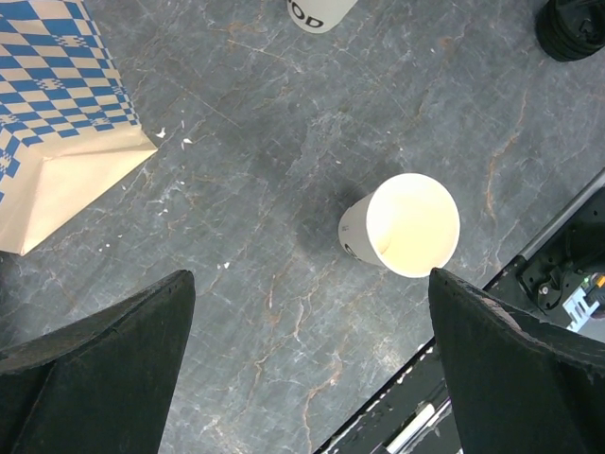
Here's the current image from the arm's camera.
Query: What's the depth of pixel (400, 106) in this frame in centimeters? A rough figure will do. Spell it out.
Result: forty-seven centimetres
Query: distance from camera to pixel (357, 307) in centimeters? A rough figure will do. Spell it out.
Result: forty-four centimetres
Query: Is the camera closer to pixel (515, 245) than to pixel (250, 307)? Reply YES or NO.
Result: NO
